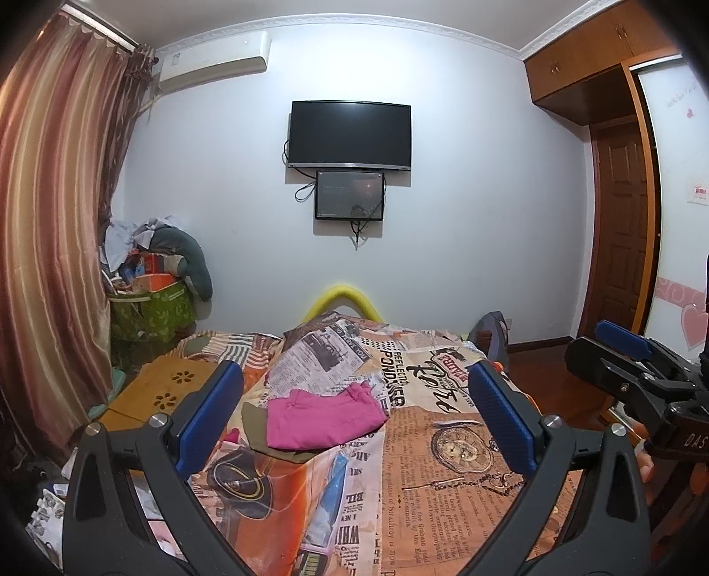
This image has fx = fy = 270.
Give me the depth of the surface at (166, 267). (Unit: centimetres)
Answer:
137.1 centimetres.
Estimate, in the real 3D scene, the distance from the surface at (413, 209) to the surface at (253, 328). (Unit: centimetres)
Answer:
130.8 centimetres.
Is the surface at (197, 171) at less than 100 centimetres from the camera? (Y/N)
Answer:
N.
